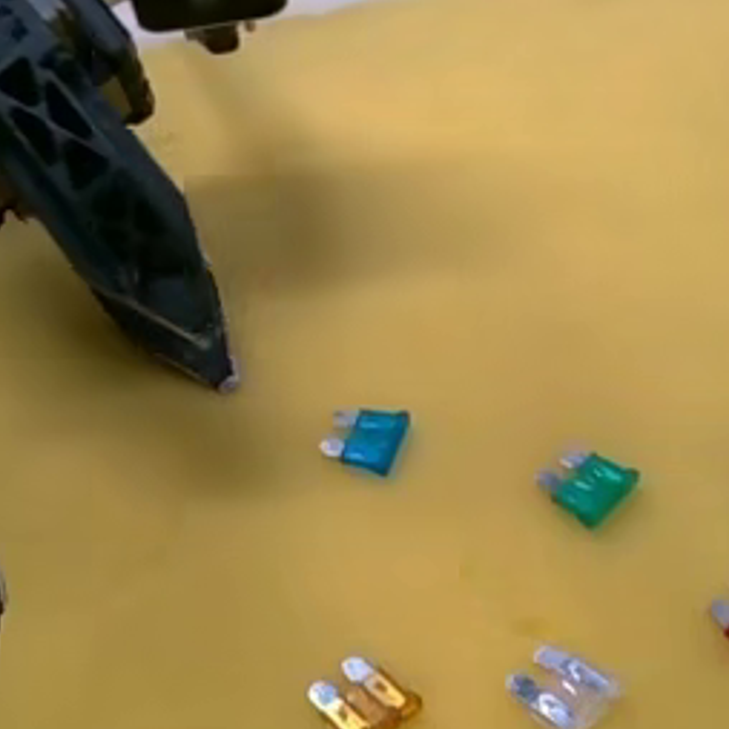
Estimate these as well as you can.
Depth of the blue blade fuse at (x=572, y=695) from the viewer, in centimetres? 23.4 centimetres.
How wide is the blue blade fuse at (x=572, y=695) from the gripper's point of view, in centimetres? 1.8 centimetres.
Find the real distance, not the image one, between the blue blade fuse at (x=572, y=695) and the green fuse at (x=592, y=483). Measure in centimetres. 5.4 centimetres.
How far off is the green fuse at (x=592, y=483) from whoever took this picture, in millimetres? 263 millimetres.
